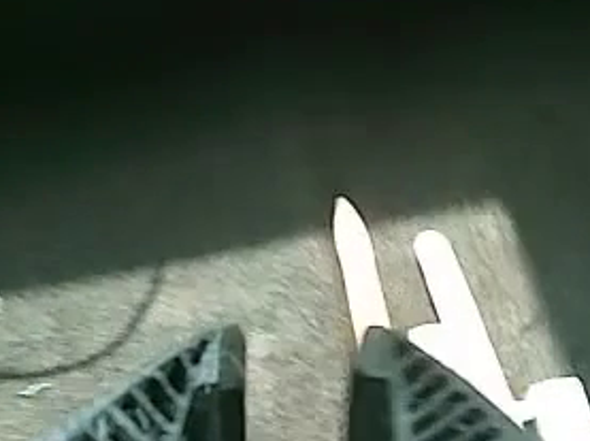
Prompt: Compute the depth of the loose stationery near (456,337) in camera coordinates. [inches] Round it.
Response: 13in

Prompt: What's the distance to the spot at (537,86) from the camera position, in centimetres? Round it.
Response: 39cm

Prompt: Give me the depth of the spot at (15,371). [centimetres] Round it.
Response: 34cm

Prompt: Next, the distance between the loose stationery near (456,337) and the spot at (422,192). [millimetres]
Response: 60mm

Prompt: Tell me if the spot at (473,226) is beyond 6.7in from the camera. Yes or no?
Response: yes

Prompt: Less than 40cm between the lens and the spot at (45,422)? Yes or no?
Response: yes

